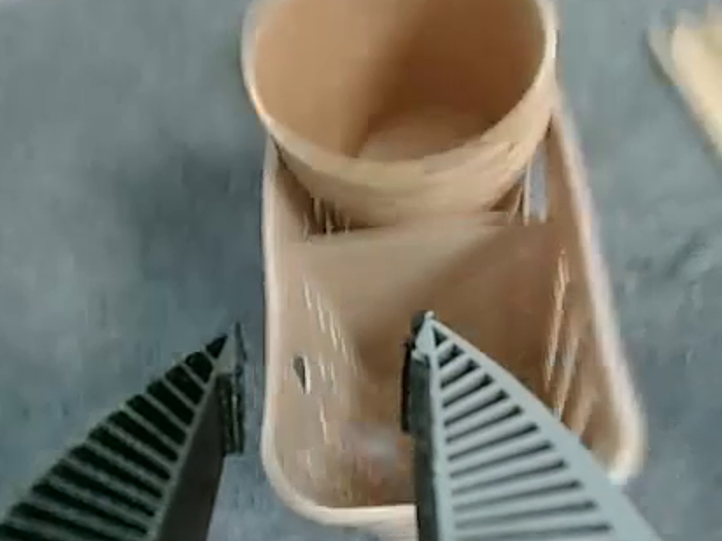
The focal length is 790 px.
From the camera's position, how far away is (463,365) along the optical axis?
121 mm

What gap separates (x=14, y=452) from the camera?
0.323m

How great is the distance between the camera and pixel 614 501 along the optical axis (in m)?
0.093

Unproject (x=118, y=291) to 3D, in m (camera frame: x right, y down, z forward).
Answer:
(-0.107, 0.010, 0.344)

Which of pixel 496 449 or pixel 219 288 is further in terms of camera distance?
pixel 219 288

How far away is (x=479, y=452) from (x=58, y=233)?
305mm

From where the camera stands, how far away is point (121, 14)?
0.409m

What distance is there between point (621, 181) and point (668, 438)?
10.3cm

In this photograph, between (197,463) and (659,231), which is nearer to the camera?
(197,463)

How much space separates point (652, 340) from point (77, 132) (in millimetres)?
276

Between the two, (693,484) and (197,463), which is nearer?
(197,463)

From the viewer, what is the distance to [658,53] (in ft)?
1.170

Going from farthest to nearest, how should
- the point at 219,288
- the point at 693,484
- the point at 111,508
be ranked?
the point at 219,288
the point at 693,484
the point at 111,508

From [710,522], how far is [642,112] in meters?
0.163

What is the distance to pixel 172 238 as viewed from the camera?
35.0cm

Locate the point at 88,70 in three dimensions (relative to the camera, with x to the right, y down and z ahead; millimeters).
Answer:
(-142, -104, 397)

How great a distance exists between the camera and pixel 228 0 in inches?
15.82

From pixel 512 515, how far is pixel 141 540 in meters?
0.041

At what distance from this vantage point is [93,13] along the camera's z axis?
0.413m

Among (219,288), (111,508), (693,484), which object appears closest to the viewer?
(111,508)

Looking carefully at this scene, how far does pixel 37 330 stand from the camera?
1.126ft

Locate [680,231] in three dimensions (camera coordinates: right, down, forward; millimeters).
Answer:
(123, -15, 323)
